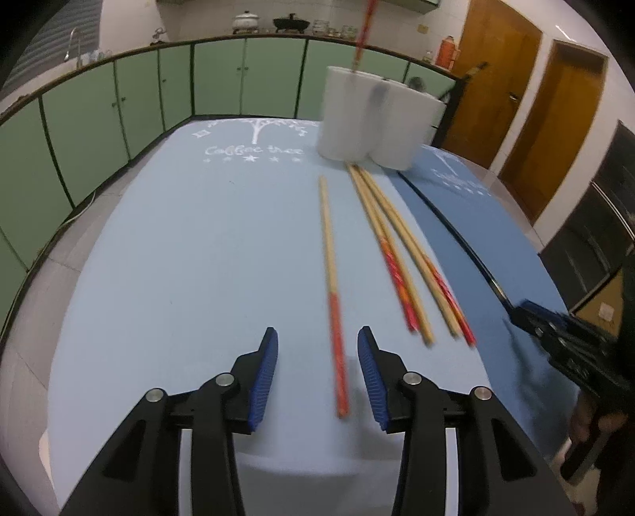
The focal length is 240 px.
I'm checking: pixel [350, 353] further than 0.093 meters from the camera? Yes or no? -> yes
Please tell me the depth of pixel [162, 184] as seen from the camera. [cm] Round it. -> approx. 22 centimeters
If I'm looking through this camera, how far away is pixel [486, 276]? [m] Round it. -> approx. 0.21 meters
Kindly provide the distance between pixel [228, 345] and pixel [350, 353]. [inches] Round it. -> approx. 3 inches
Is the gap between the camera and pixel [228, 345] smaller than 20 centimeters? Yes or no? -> yes
